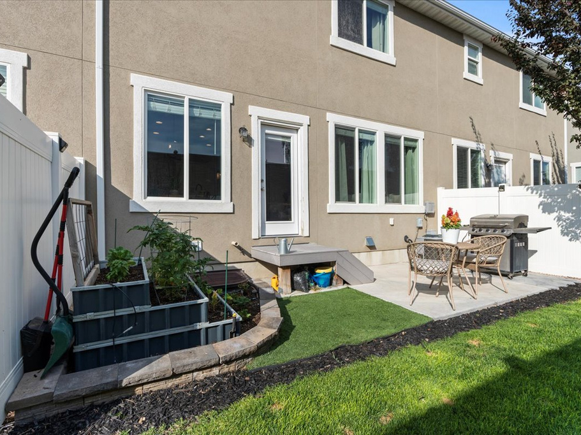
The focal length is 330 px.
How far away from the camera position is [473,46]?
9202 millimetres

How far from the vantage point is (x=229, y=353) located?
2660 mm

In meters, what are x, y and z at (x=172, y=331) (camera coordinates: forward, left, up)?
(2.80, 1.00, -0.97)

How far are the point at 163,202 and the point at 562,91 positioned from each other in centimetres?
681

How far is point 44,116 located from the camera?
438 centimetres

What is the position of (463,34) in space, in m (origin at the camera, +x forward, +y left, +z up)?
(8.93, -4.80, 5.08)

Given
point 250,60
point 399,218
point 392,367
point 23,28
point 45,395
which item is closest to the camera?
point 45,395

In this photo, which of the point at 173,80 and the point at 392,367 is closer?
the point at 392,367

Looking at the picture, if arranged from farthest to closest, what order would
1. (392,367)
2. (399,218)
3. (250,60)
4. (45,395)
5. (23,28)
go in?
(399,218), (250,60), (23,28), (392,367), (45,395)

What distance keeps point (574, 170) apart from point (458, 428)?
58.3 ft

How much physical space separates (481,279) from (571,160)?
43.8 feet

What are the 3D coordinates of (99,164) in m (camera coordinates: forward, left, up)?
(4.64, 2.68, 0.74)

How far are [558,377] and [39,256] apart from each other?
4.27 metres

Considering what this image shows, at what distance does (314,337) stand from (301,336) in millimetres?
141

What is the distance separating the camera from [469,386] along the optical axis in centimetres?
248

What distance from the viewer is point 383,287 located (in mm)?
5441

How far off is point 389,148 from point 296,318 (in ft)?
16.9

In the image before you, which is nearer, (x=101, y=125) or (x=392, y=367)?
(x=392, y=367)

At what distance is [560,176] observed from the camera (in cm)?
1192

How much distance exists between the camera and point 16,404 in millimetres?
2033

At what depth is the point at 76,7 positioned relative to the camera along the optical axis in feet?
15.1

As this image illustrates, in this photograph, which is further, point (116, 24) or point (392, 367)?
point (116, 24)

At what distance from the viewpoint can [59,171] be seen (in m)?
3.17
